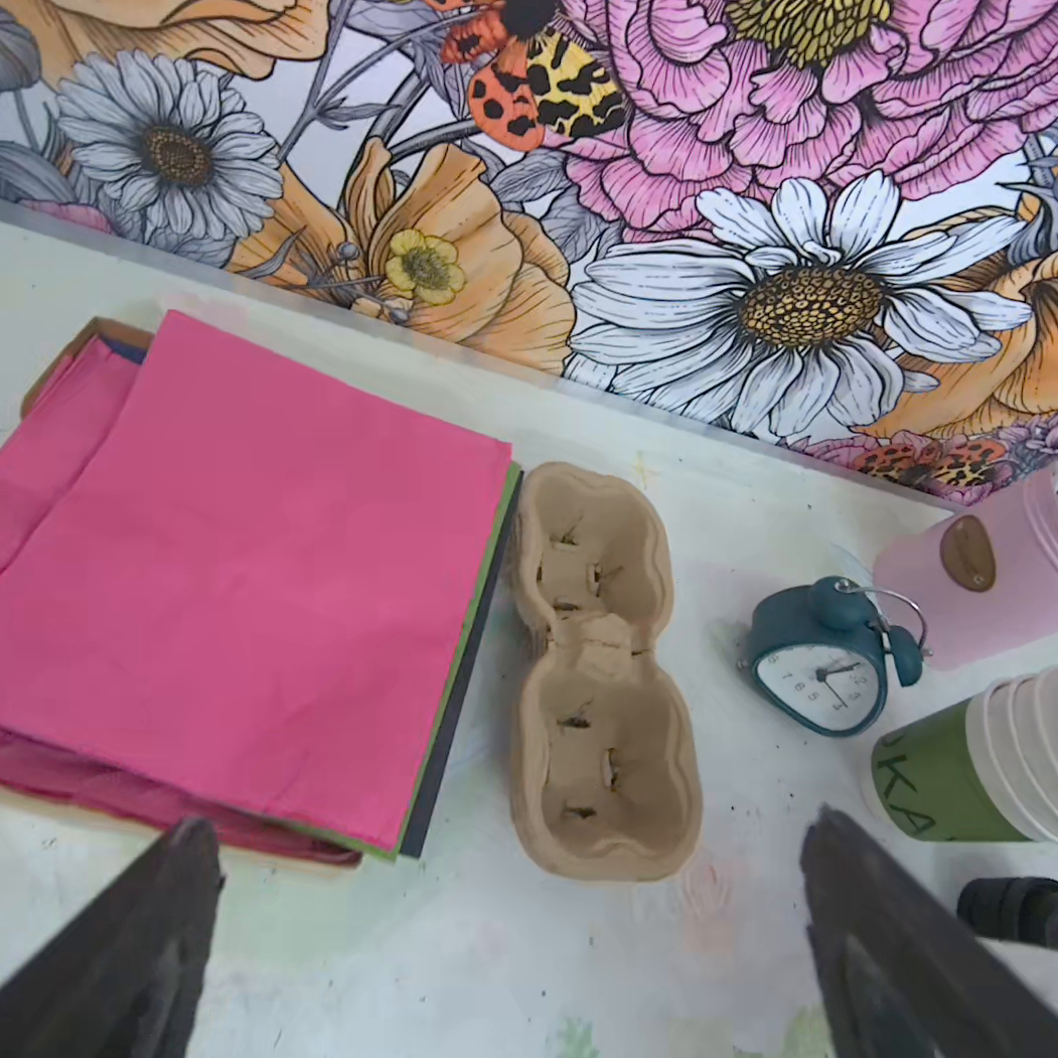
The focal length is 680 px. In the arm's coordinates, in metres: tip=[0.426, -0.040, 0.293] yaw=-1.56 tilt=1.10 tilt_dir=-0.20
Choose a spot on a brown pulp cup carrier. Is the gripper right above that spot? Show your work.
Brown pulp cup carrier: pixel (603, 731)
Where the gripper would land: (277, 937)
Error right in the image ≈ 0.165 m
Error up in the image ≈ 0.094 m
Image right, in the arm's axes = (cos(yaw), sin(yaw)) = (cos(-1.56), sin(-1.56)) = (0.011, -1.000)
Image up, in the arm's axes = (-sin(yaw), cos(yaw)) = (1.000, 0.011)
Move = error right × image right + error up × image up = 0.165 × (0.011, -1.000) + 0.094 × (1.000, 0.011) = (0.096, -0.164) m
New position = tip + move = (0.426, -0.040) + (0.096, -0.164) = (0.522, -0.204) m
Length of the move = √(0.096² + (-0.164)²) = 0.190 m
Lined up (within 0.02 m)? 0.190 ≥ 0.02, so no
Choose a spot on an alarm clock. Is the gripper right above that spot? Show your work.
Alarm clock: pixel (817, 651)
Where the gripper would land: (277, 937)
Error right in the image ≈ 0.308 m
Error up in the image ≈ 0.144 m
Image right, in the arm's axes = (cos(yaw), sin(yaw)) = (cos(-1.56), sin(-1.56)) = (0.011, -1.000)
Image up, in the arm's axes = (-sin(yaw), cos(yaw)) = (1.000, 0.011)
Move = error right × image right + error up × image up = 0.308 × (0.011, -1.000) + 0.144 × (1.000, 0.011) = (0.147, -0.306) m
New position = tip + move = (0.426, -0.040) + (0.147, -0.306) = (0.573, -0.346) m
Length of the move = √(0.147² + (-0.306)²) = 0.339 m
Lined up (within 0.02 m)? 0.339 ≥ 0.02, so no
